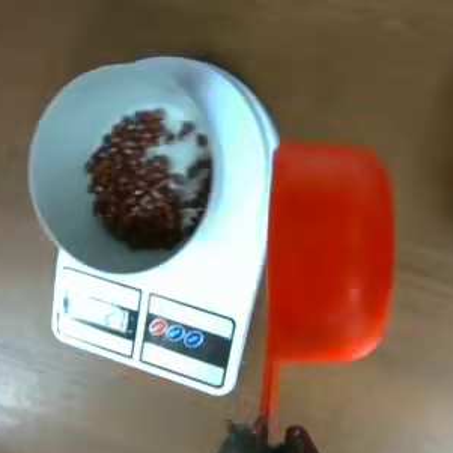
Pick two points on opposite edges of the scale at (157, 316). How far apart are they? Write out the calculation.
Physical size ~ 21.9 cm
Edges: (130, 364), (164, 57)
Size in the image = sqrt((164 - 130)**2 + (364 - 57)**2) = 309 px
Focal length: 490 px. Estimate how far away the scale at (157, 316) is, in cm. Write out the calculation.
Depth = focal length * physical size / size in the image = 490 * 21.9 / 309 = 34.7 cm
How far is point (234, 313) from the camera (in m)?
0.340
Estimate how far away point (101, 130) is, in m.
0.318
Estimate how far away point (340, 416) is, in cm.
35.0
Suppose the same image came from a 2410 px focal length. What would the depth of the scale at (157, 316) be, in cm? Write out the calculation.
Depth = focal length * physical size / size in the image = 2410 * 21.9 / 309 = 170.8 cm
